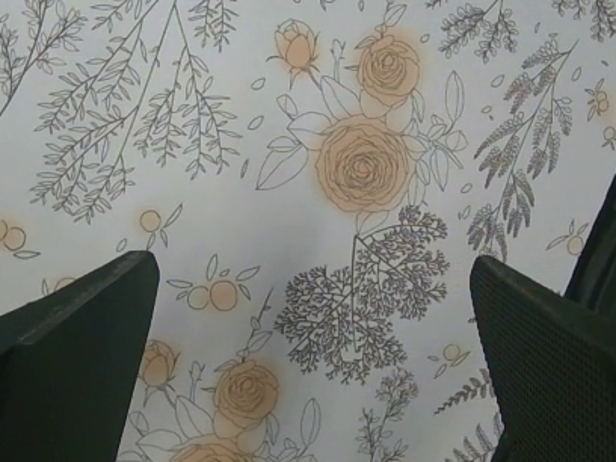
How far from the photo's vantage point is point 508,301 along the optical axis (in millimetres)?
120

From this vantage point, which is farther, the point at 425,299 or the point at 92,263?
the point at 425,299

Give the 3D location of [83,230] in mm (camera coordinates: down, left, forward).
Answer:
(0, 88, 232)

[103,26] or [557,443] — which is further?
[103,26]

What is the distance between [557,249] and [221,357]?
0.15 meters

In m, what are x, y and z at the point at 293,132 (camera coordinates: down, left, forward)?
(-0.040, 0.006, 0.239)

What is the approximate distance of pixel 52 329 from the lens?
0.10 metres

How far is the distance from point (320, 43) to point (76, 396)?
173 millimetres

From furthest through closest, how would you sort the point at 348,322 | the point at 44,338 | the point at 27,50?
the point at 348,322 > the point at 27,50 > the point at 44,338

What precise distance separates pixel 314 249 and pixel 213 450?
0.307 ft

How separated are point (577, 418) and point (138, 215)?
0.18 m

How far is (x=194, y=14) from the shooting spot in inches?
8.94

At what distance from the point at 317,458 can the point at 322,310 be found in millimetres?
65

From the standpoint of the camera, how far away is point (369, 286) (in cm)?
25.2

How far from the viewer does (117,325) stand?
0.13 m

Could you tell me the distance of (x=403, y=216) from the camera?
250mm

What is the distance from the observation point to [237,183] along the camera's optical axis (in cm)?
23.8

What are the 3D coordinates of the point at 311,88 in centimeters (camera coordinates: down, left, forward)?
(-5.8, -0.2, 23.7)

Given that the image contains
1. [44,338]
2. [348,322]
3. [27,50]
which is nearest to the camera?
[44,338]

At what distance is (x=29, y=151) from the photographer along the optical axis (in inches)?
8.88

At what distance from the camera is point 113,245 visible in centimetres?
23.5

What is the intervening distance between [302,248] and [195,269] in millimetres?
44
